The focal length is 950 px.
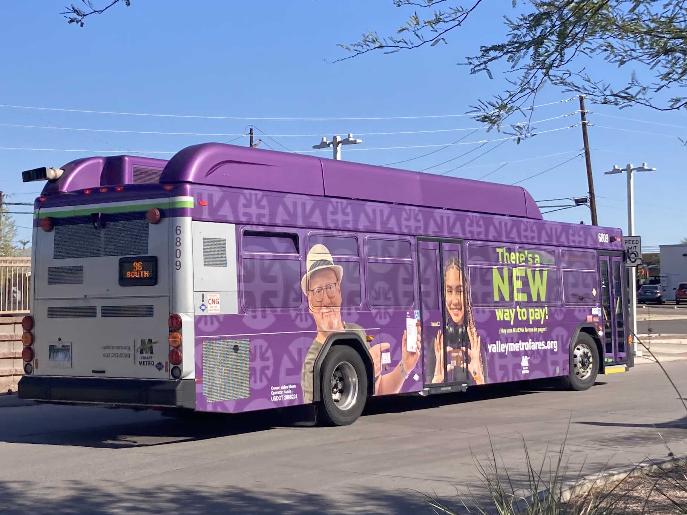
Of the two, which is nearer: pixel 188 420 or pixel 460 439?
pixel 460 439

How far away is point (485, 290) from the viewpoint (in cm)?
1559

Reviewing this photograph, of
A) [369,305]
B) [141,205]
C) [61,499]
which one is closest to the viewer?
[61,499]

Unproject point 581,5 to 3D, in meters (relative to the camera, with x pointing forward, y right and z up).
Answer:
(6.83, 1.69, 1.79)

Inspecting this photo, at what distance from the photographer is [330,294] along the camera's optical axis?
12.7 metres

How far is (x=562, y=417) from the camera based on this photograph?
538 inches

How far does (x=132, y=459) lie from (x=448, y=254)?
6.45m

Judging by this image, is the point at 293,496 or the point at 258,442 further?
the point at 258,442

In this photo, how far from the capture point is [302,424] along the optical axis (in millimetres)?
12941

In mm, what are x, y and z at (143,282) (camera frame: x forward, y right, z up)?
(10954, -2308, -294)

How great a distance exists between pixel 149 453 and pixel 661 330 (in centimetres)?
3429

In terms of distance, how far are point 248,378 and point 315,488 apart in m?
2.86

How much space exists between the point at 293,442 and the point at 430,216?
15.3 feet

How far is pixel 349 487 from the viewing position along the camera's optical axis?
871cm

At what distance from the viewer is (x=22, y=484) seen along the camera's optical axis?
29.2 ft

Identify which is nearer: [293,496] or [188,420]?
[293,496]

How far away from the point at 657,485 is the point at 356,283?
20.4 feet

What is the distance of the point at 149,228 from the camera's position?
11.0m

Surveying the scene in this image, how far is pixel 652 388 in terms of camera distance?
1791cm

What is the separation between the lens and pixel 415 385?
1409 cm

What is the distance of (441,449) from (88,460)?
3928mm

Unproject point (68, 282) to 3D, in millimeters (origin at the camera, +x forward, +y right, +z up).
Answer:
(11757, -3400, -311)

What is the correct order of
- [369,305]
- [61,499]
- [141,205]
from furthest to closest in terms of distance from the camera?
1. [369,305]
2. [141,205]
3. [61,499]
